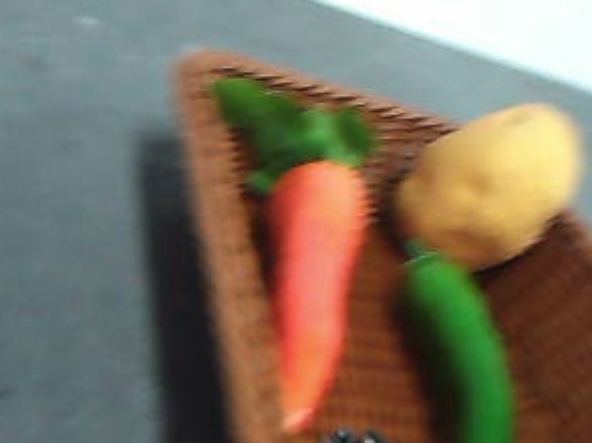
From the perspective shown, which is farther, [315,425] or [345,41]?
[345,41]

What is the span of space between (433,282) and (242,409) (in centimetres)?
14.9

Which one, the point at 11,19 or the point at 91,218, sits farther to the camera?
the point at 11,19

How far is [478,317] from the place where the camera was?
1.138 ft

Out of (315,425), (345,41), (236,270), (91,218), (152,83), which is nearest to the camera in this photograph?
(236,270)

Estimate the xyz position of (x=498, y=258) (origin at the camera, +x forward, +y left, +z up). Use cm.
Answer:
(41.3, -9.3, -1.7)

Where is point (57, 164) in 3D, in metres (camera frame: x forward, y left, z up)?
(0.416, 0.105, 0.025)

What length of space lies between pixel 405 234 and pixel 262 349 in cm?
18.7

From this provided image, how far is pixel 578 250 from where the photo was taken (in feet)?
1.31

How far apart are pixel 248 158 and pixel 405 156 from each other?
83mm

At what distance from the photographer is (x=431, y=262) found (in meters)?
0.37

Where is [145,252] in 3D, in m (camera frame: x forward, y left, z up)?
(0.381, 0.062, -0.013)

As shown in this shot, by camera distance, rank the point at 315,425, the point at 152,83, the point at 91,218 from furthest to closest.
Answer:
the point at 152,83
the point at 91,218
the point at 315,425

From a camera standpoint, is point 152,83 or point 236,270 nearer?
point 236,270

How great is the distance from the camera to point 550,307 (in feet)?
1.30

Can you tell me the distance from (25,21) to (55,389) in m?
0.30

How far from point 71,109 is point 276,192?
0.14 meters

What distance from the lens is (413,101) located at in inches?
26.00

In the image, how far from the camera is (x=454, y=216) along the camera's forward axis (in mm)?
403

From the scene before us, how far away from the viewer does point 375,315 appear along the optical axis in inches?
15.07

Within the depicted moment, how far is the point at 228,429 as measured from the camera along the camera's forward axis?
1.011 feet

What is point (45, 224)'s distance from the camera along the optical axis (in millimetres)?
372

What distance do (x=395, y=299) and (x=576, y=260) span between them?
8.3 centimetres
